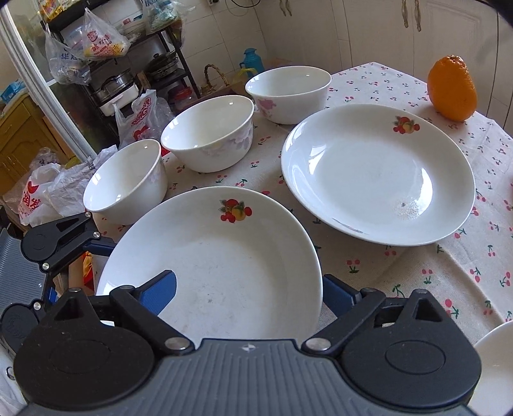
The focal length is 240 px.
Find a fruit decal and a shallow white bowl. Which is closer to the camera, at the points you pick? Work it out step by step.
Fruit decal: at (234, 211), depth ≈ 17.9 cm
Shallow white bowl: at (214, 142), depth ≈ 21.2 cm
Depths: 17.9 < 21.2
Answer: fruit decal
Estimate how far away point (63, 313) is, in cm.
6.4
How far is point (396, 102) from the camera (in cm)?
26.9
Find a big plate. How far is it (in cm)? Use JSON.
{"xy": [382, 175], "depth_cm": 20.5}
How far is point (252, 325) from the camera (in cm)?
14.2
